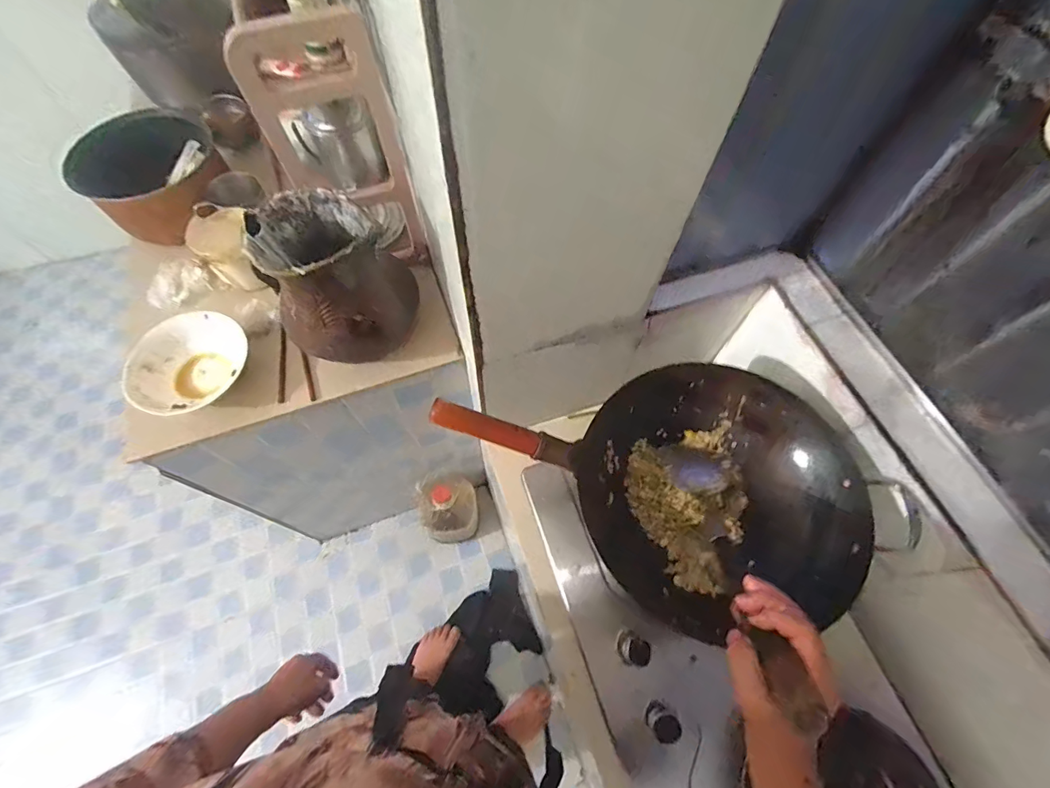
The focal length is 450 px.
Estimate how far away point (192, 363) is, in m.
0.661
